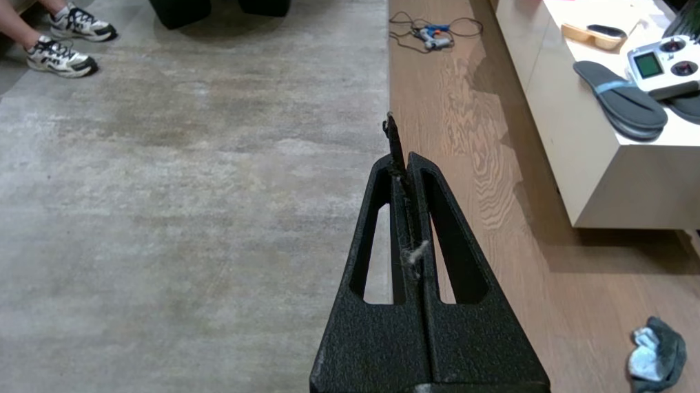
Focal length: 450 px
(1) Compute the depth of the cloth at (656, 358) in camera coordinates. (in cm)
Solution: 98.5 cm
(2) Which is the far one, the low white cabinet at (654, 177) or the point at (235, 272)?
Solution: the point at (235, 272)
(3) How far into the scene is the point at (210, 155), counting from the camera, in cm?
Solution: 148.3 cm
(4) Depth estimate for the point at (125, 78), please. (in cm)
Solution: 176.7 cm
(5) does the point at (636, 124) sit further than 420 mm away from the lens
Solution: yes
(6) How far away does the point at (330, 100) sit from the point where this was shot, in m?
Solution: 1.665 m
